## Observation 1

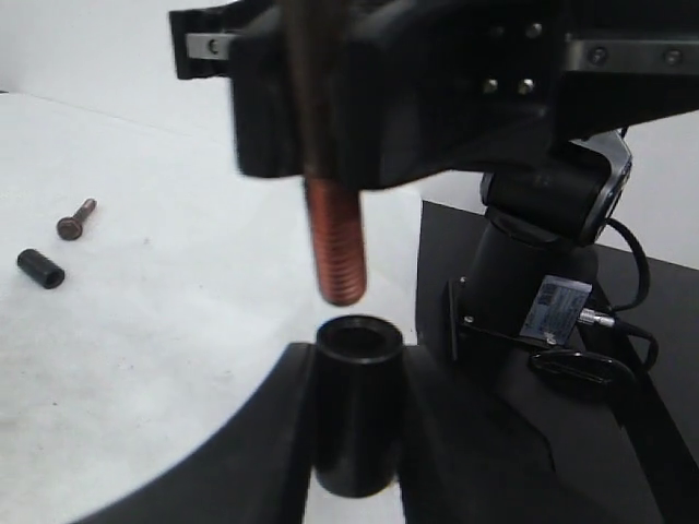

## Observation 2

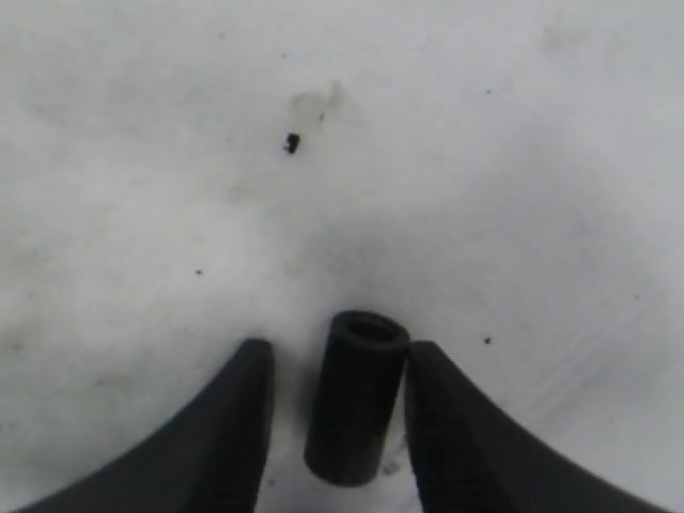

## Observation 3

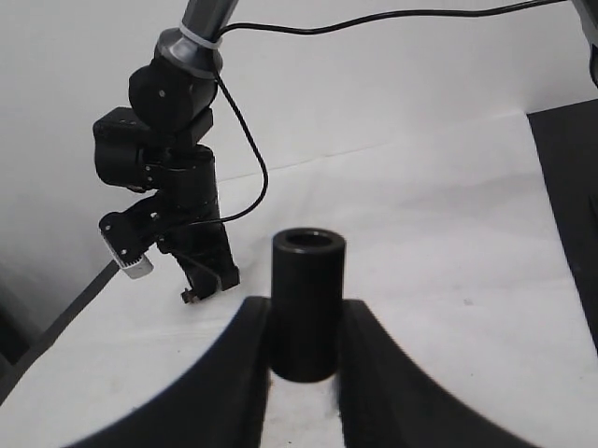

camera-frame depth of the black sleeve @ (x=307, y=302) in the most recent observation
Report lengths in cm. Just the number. 10
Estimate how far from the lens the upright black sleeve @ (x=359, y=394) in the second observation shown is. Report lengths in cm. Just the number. 11
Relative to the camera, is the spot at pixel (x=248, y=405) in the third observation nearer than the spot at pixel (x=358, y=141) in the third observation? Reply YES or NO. YES
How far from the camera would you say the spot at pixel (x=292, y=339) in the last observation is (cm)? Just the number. 11
